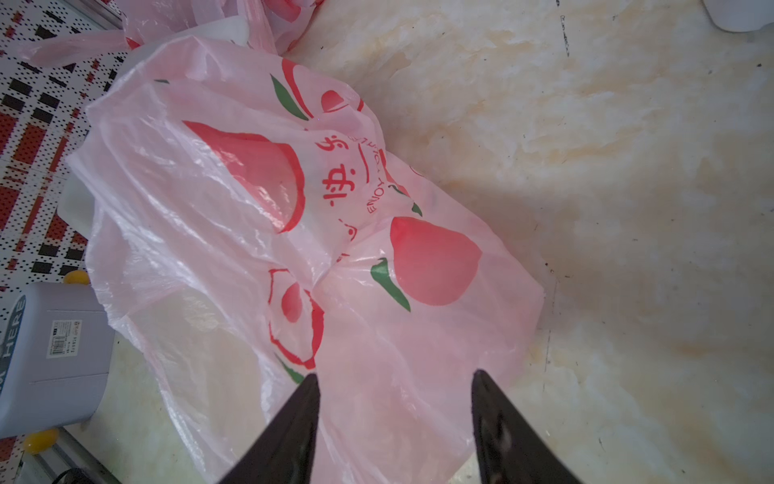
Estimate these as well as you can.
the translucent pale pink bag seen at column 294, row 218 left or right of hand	left
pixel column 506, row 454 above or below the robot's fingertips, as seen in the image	below
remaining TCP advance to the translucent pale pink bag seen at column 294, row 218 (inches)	2.1
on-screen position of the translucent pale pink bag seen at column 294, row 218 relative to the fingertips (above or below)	above
